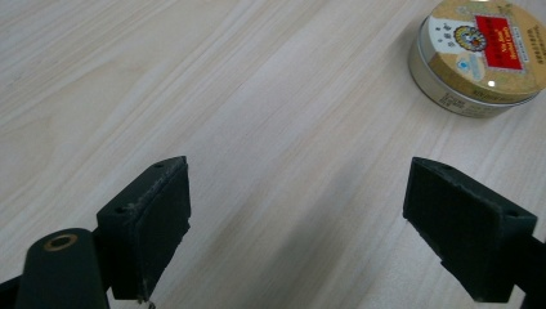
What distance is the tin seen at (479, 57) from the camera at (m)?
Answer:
0.143 m
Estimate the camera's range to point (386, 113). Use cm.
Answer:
15.7 cm
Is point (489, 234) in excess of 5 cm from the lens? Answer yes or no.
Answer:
yes
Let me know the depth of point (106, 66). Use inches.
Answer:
6.3 in
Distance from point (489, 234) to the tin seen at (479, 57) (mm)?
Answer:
119 mm
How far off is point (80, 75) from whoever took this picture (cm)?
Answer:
15.6 cm
